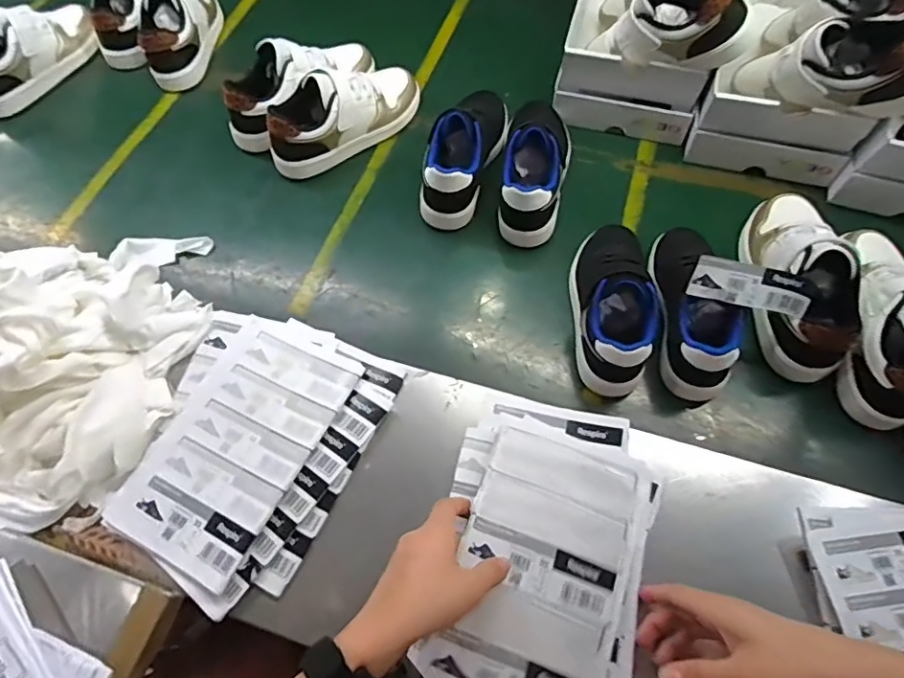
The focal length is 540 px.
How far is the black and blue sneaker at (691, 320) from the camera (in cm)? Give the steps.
Opposite edges: (686, 228), (705, 403)
Actual size across the view ~ 19.0 cm
Size in the image = sqrt((705 - 686)**2 + (403 - 228)**2) = 176 px
Depth = focal length * actual size / size in the image = 540 * 19.0 / 176 = 58.3 cm
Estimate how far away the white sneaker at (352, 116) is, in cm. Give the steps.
Opposite edges: (270, 152), (413, 77)
Actual size across the view ~ 21.7 cm
Size in the image = sqrt((413 - 270)**2 + (152 - 77)**2) = 161 px
Depth = focal length * actual size / size in the image = 540 * 21.7 / 161 = 72.8 cm
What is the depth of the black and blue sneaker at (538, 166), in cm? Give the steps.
Opposite edges: (545, 102), (520, 248)
Actual size across the view ~ 18.5 cm
Size in the image = sqrt((545 - 520)**2 + (248 - 102)**2) = 148 px
Depth = focal length * actual size / size in the image = 540 * 18.5 / 148 = 67.5 cm
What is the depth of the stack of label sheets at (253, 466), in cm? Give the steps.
Opposite edges: (363, 350), (206, 616)
Actual size across the view ~ 29.9 cm
Size in the image = sqrt((363 - 206)**2 + (616 - 350)**2) = 309 px
Depth = focal length * actual size / size in the image = 540 * 29.9 / 309 = 52.3 cm
